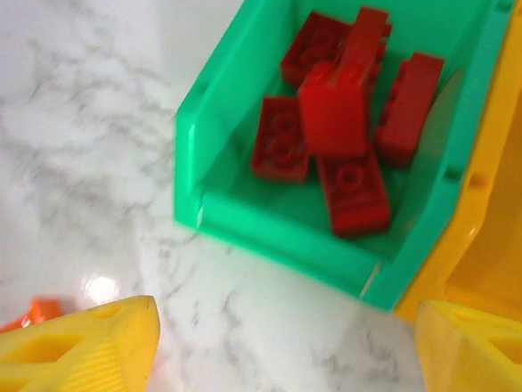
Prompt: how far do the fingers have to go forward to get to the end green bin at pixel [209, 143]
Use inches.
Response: around 3.7 in

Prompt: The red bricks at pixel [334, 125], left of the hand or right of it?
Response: right

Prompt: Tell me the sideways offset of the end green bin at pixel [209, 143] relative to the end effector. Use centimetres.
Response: left by 3.8 cm

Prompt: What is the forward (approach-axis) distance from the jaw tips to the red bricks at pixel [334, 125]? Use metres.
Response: around 0.108 m

